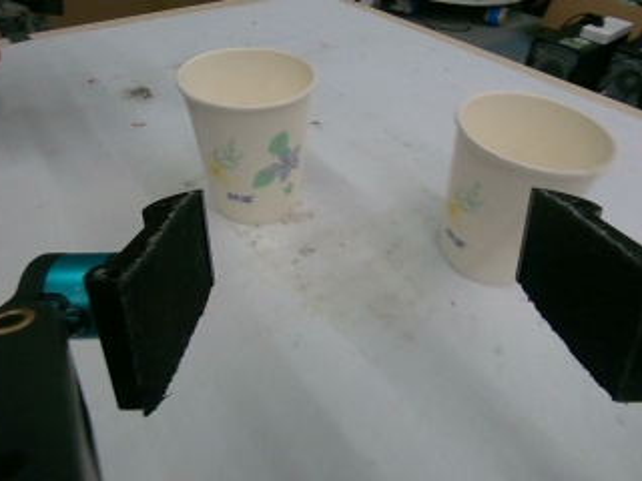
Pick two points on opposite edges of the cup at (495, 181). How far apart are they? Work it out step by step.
Actual size ≈ 9.5 cm
Edges: (440, 248), (561, 104)
Apparent size = √((561 - 440)² + (248 - 104)²) = 188 px
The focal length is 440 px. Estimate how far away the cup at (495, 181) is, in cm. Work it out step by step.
Distance from the camera = focal length · actual size / apparent size = 440 · 9.5 / 188 = 22.2 cm
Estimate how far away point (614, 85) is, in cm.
150.0
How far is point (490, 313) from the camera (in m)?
0.221
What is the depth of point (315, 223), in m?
0.263
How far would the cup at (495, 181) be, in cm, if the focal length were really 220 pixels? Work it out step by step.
Distance from the camera = focal length · actual size / apparent size = 220 · 9.5 / 188 = 11.1 cm
